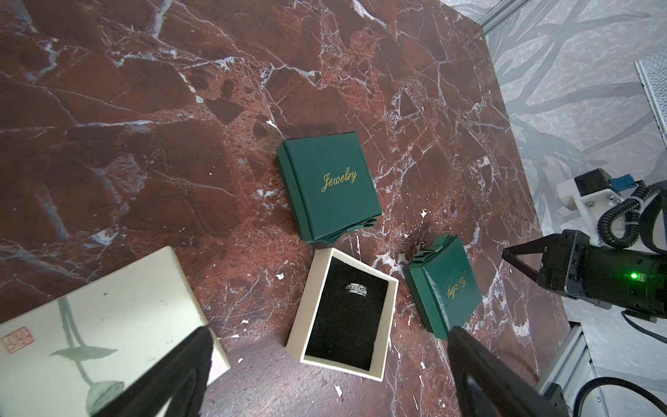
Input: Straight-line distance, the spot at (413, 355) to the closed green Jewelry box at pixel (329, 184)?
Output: 0.214 m.
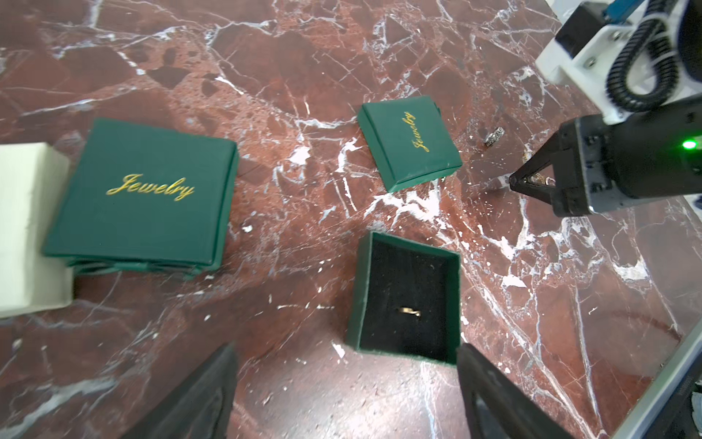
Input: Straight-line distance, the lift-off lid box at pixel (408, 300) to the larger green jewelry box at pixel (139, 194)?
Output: 0.200 m.
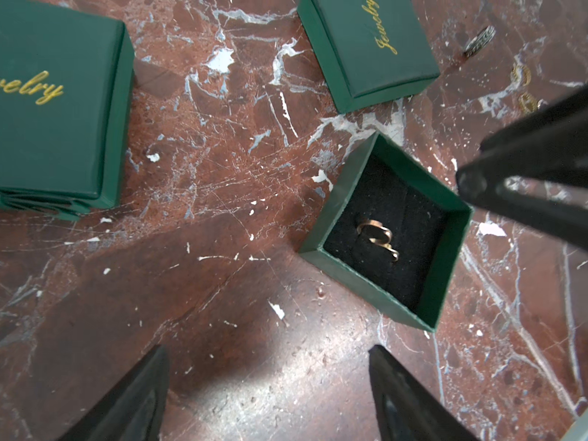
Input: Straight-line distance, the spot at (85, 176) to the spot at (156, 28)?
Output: 0.114 m.
